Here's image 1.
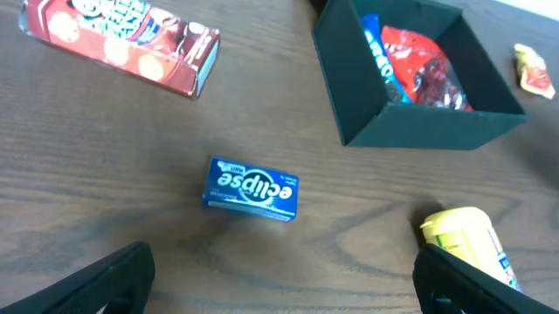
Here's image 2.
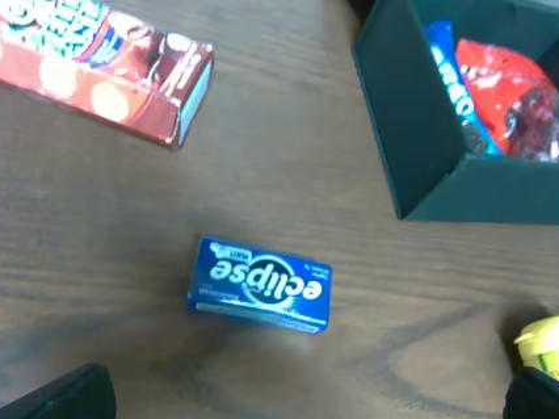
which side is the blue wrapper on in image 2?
Right.

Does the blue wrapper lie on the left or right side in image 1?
Right.

